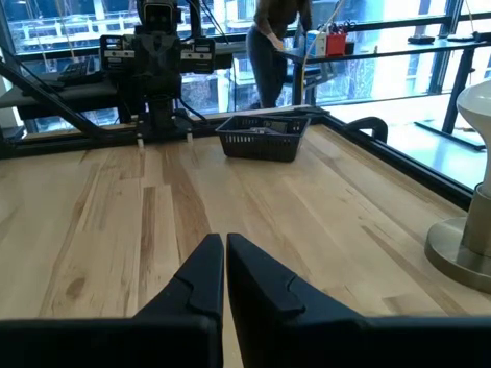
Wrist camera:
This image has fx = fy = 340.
Should the camera swing right or left to bring the metal stand seen at x=474, y=249 toward the centre of the view?
A: left
B: right
B: right

Which side of the metal stand seen at x=474, y=249 would you tap to send it toward the middle of the picture, left or right?
A: right
B: left
A: right

